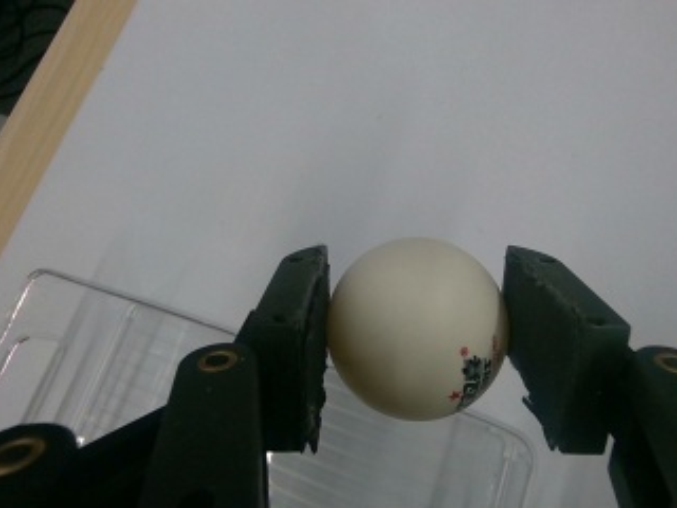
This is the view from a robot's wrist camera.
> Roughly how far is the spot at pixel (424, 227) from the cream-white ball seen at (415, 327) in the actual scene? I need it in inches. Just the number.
8.5
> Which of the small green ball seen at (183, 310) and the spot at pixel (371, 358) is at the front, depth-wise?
no small green ball in this image
